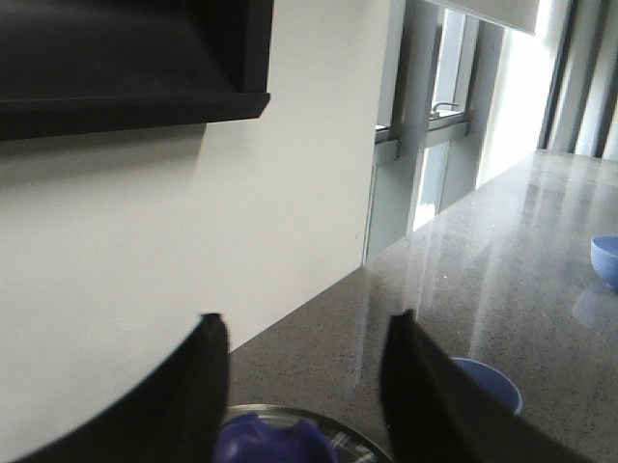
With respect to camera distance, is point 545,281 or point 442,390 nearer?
point 442,390

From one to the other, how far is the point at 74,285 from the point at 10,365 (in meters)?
0.072

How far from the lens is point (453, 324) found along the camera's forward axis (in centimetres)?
70.8

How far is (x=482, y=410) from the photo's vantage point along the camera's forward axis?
0.077 m

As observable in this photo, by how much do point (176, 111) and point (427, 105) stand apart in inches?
54.75

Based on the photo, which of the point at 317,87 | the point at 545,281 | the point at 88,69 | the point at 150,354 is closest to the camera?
the point at 88,69

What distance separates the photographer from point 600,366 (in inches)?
25.24

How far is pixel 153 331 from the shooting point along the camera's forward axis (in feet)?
1.573

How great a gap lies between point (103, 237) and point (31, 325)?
0.276 ft

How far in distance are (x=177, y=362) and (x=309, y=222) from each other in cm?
58.8

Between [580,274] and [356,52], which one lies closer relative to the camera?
[356,52]

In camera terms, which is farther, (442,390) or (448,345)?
(448,345)

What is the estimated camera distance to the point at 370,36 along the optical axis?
681 millimetres

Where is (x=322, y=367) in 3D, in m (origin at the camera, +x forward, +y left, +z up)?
(0.586, -0.015, -0.191)

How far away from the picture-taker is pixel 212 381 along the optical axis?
0.311ft

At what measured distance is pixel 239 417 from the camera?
241 millimetres

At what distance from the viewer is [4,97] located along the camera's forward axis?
25.8cm

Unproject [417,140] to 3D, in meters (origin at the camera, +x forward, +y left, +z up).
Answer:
(1.646, -0.373, 0.249)

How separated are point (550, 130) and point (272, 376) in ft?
7.044

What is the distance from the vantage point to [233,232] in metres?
0.541

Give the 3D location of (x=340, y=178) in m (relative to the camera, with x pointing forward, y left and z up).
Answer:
(0.722, -0.047, 0.051)

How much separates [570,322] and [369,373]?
364mm

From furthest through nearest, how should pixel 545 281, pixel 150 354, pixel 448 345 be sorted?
1. pixel 545 281
2. pixel 448 345
3. pixel 150 354
